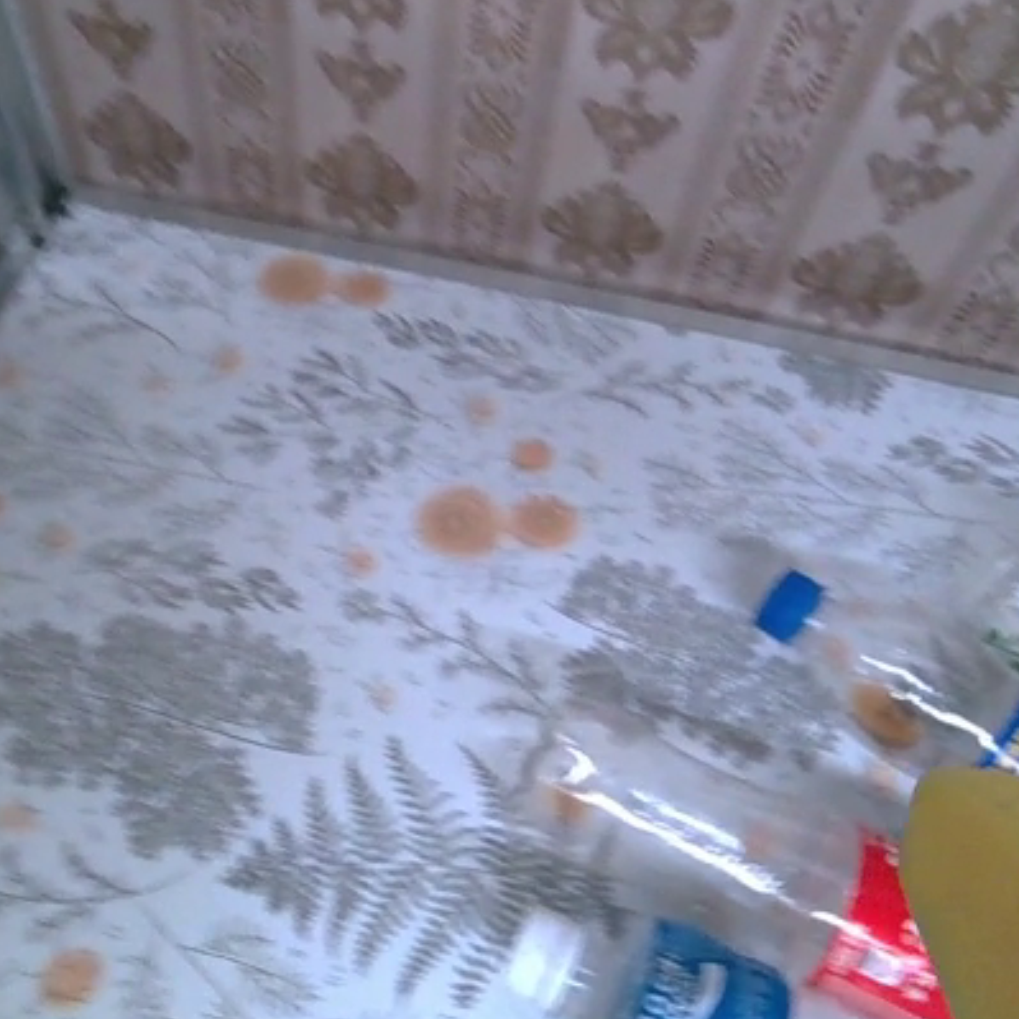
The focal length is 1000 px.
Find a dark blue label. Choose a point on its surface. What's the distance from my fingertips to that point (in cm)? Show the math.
Where the fingertips would meet: at (405, 820), depth ≈ 9.4 cm
Dark blue label: at (716, 1004), depth ≈ 31.5 cm
Ahead = object depth − fingertip depth = 31.5 − 9.4 = 22.1 cm
Right of the fingertips ≈ 10.3 cm
Down from the fingertips ≈ 14.1 cm
Total distance = √(ahead² + right² + down²) = √(22.1² + 10.3² + 14.1²) = 28.2 cm
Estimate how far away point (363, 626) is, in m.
0.453
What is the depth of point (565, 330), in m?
0.553
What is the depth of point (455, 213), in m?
0.583
